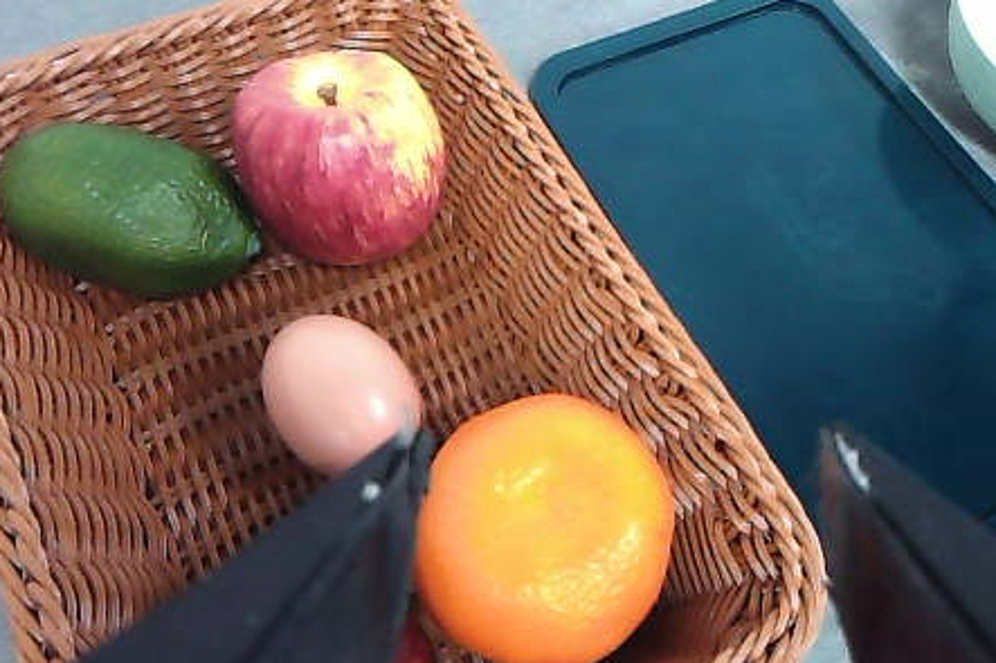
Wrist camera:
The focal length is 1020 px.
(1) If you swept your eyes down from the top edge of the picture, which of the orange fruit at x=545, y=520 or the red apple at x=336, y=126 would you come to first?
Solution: the red apple
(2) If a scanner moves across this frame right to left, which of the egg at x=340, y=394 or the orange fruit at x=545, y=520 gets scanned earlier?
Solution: the orange fruit
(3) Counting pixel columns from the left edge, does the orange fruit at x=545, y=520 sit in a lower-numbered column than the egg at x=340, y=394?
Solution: no
